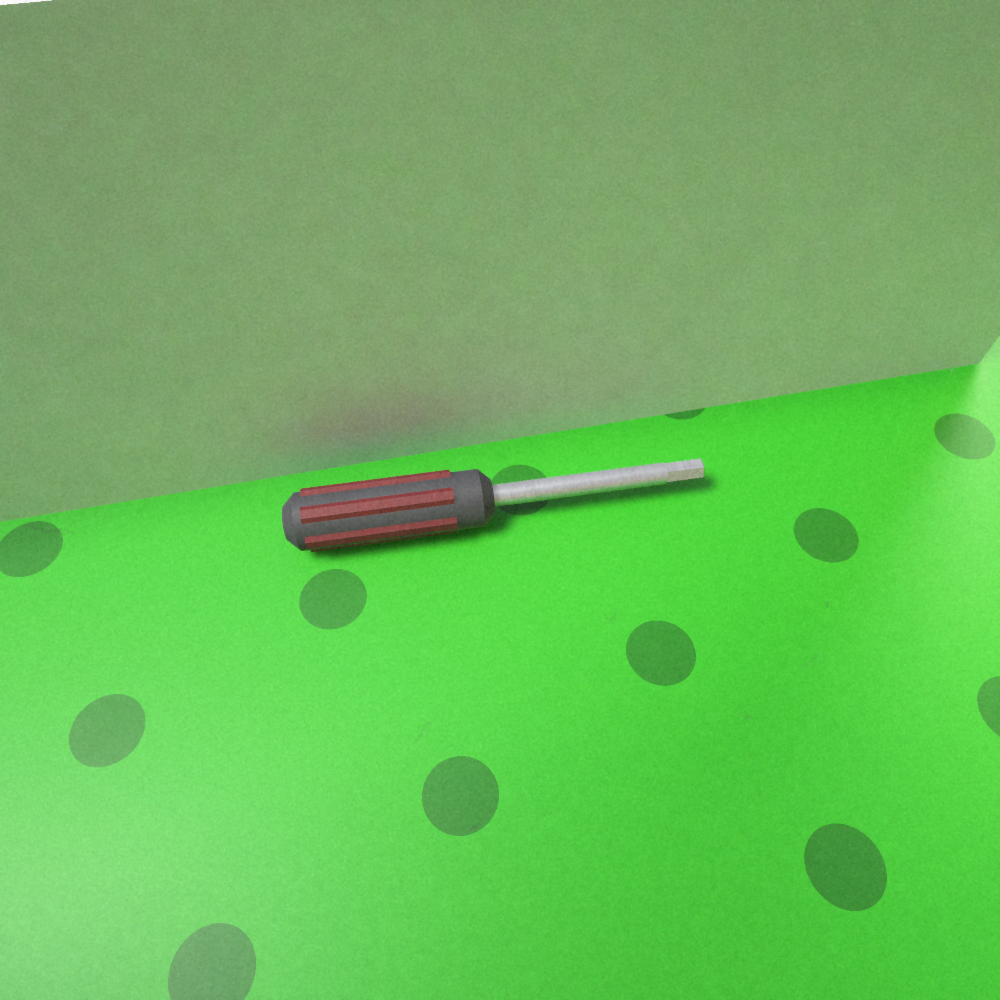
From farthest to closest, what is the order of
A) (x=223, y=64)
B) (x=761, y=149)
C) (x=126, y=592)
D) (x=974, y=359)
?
(x=974, y=359) > (x=126, y=592) > (x=761, y=149) > (x=223, y=64)

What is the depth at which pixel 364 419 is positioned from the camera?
20.3 centimetres

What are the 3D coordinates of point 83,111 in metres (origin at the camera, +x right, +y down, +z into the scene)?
(-0.067, -0.062, 0.128)

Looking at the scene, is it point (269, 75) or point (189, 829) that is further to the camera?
point (189, 829)

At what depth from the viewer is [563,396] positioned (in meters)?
0.212

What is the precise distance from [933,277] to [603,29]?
0.118 metres

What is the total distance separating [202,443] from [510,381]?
78 millimetres

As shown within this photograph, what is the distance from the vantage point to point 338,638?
0.189 meters

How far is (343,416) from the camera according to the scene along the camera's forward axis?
201mm

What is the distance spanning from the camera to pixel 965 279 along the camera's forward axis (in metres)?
0.206

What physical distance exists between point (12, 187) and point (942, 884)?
21.7 cm

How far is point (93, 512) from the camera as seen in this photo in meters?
0.209

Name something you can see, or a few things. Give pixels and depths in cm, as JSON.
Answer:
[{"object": "screwdriver", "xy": [442, 502], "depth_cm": 19.4}]

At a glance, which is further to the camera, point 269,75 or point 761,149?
point 761,149

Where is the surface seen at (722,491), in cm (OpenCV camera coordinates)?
(5.9, -0.2, 21.3)

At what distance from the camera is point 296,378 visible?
186mm

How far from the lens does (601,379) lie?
209 mm

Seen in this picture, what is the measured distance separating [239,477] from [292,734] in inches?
2.82
